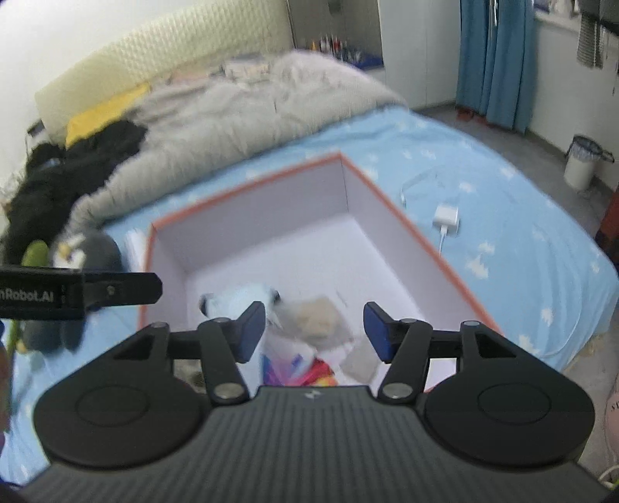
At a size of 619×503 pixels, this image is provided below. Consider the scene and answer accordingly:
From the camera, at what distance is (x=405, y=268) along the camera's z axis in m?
0.336

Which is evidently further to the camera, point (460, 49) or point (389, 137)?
point (460, 49)

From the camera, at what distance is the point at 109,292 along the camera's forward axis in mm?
132

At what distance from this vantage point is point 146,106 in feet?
2.802

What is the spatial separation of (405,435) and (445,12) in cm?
224.8

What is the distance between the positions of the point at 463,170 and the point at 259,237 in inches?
16.82

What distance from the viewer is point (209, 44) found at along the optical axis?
4.601 ft

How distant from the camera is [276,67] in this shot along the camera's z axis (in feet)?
3.491

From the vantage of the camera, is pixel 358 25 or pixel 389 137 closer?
pixel 389 137

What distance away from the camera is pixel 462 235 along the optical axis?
0.414 m

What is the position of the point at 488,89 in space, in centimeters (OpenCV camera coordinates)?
(124.8, -107.8, 158.0)

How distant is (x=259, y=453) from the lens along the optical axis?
39mm

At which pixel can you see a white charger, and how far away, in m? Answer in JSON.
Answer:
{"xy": [447, 219], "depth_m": 0.418}

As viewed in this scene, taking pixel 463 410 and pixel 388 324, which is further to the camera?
pixel 388 324

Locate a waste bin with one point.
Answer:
(580, 163)

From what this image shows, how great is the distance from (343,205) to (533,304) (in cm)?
33.6

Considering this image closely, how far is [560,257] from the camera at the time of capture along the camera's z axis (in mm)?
346

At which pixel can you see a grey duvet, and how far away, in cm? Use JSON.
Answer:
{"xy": [240, 116], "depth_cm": 67.0}

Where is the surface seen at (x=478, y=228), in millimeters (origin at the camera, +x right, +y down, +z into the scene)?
(270, -18, 419)

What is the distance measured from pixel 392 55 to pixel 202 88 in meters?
1.219
